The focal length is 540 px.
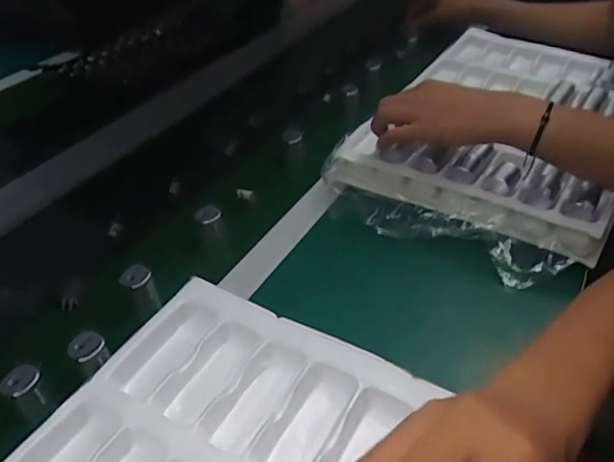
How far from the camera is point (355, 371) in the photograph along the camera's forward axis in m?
0.41

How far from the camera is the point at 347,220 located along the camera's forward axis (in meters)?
0.63

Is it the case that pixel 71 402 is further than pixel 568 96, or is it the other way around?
pixel 568 96

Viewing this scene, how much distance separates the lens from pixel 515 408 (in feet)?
0.96

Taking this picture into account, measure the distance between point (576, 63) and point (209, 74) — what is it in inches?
29.55

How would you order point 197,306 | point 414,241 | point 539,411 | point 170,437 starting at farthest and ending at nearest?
point 414,241
point 197,306
point 170,437
point 539,411

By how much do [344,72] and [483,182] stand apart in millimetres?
485

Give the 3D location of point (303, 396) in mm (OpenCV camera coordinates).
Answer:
(-3, 124, 408)

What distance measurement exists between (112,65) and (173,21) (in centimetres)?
15.7

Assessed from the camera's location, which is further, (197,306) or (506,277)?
(506,277)

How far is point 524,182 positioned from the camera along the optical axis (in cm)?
58.4

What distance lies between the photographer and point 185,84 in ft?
3.95

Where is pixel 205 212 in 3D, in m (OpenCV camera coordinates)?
(-0.118, -0.021, 0.628)

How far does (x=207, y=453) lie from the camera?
367 millimetres

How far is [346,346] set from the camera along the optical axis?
417 mm

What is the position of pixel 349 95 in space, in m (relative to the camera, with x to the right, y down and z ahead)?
(0.069, -0.221, 0.864)

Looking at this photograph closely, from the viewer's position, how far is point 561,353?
0.35 meters

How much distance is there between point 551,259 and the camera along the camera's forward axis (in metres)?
0.53

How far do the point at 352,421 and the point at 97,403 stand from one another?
184mm

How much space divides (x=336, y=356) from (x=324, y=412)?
4.1 cm

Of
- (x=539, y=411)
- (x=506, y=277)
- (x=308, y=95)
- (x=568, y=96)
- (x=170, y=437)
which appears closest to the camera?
(x=539, y=411)

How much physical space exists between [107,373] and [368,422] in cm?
19.9

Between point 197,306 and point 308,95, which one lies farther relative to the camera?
point 308,95
